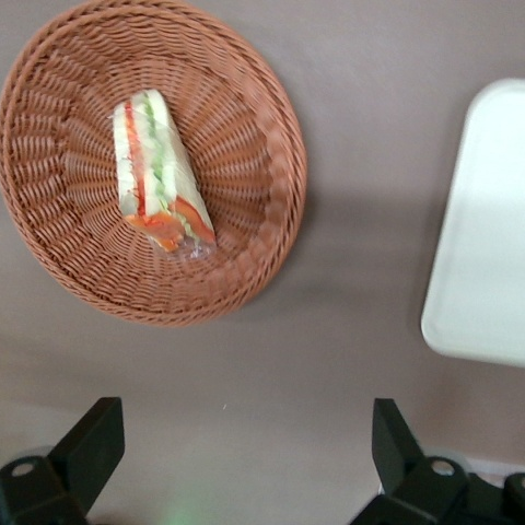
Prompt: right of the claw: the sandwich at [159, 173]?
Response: No

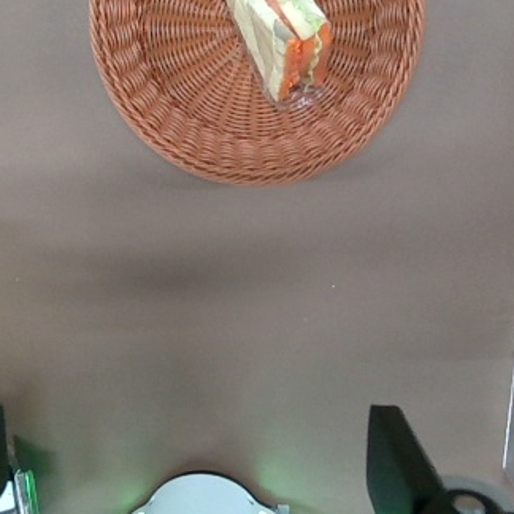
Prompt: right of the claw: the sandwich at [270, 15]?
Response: Yes

